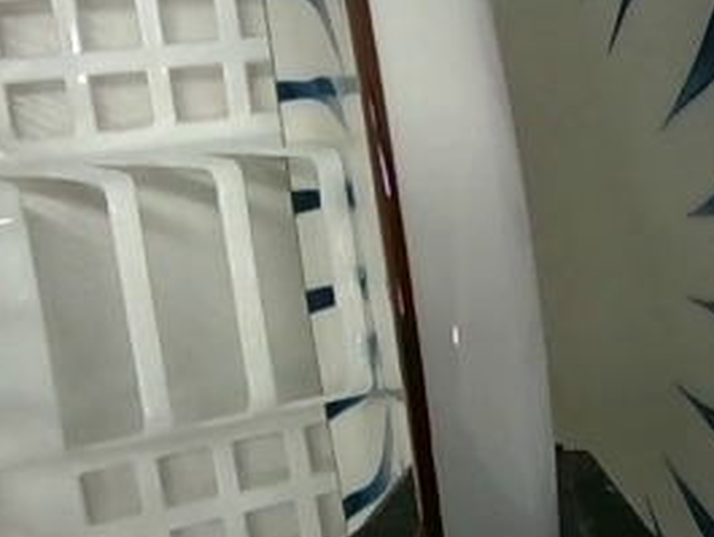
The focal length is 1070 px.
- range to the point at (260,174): 10 in
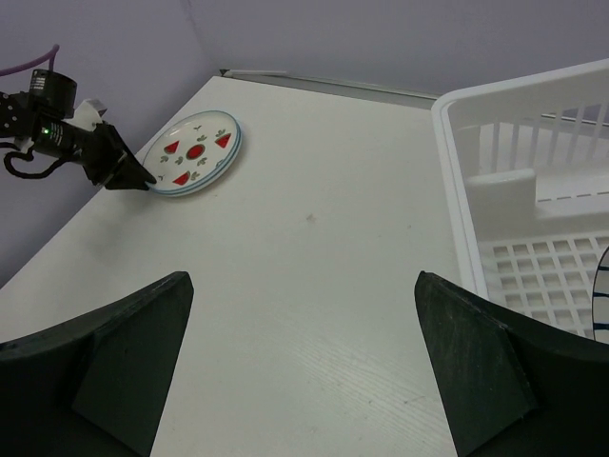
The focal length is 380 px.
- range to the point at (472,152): 17 in
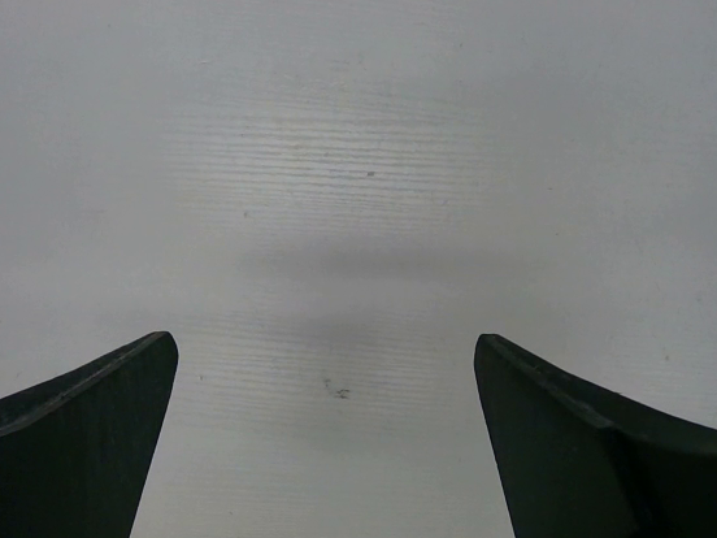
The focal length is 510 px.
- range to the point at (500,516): 12 in
